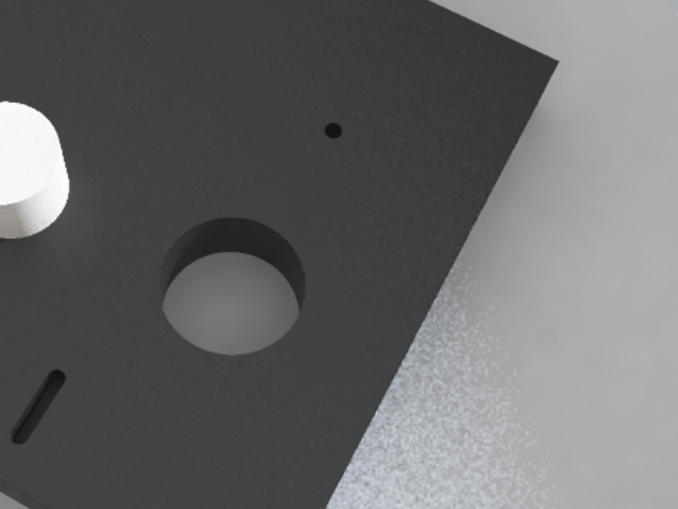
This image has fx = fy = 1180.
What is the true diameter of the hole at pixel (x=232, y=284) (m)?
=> ~0.034 m.
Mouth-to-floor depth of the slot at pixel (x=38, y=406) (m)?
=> ~0.007 m.
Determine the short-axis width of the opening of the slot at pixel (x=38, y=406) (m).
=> ~0.004 m.
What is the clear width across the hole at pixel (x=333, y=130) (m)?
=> ~0.004 m.
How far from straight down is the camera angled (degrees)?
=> ~24°.
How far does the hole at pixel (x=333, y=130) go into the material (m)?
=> ~0.005 m.
